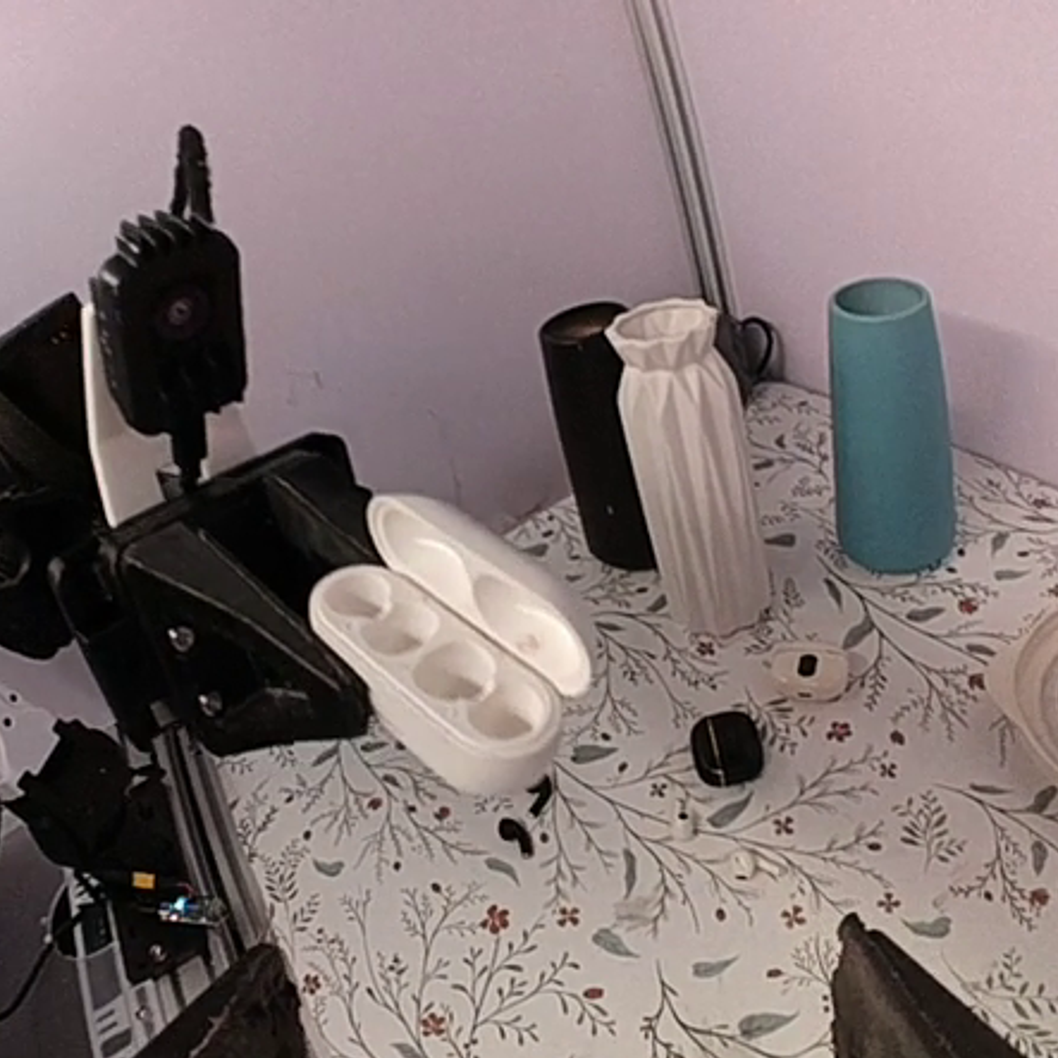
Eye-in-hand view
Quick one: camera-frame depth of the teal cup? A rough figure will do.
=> 53 centimeters
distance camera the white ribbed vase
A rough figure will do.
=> 49 centimeters
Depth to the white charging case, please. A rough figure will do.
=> 16 centimeters
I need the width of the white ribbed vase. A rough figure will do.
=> 8 centimeters
